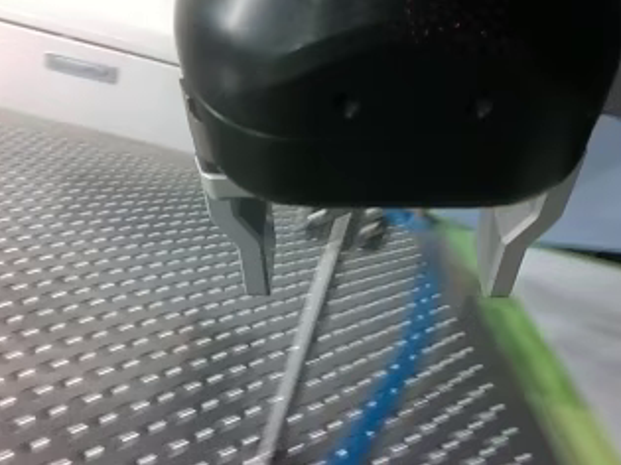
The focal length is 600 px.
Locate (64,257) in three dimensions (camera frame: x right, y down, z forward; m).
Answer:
(-0.151, 0.015, 0.374)

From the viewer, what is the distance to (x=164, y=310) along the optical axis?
1.121 ft

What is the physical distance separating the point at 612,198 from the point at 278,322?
68.5cm

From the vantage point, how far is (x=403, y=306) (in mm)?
430

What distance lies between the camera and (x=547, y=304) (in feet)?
1.714

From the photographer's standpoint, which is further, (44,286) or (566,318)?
(566,318)

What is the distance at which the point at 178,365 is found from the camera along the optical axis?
0.974 feet

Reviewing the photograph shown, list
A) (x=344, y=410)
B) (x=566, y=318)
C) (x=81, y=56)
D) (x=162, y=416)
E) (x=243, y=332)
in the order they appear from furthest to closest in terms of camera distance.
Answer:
(x=81, y=56)
(x=566, y=318)
(x=243, y=332)
(x=344, y=410)
(x=162, y=416)

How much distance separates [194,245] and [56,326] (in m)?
0.144

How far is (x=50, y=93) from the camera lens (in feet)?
3.531

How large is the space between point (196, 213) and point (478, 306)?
239 mm

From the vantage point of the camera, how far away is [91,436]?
9.42 inches

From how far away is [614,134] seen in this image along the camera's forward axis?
3.492ft

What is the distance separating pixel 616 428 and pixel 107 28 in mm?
1017

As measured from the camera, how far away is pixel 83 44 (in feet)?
3.480

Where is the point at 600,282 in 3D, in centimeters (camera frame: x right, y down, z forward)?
(31.6, 5.5, 64.3)

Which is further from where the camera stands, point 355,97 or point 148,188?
point 148,188

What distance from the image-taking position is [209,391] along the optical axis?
0.284 meters

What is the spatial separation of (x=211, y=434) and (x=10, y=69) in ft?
3.254

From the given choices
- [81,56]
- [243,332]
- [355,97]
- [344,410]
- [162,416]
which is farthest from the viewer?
[81,56]

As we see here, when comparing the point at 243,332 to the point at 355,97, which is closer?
the point at 355,97

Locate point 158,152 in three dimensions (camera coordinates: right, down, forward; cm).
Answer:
(-15.8, -8.3, 63.7)

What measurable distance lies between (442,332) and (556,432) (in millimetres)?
102
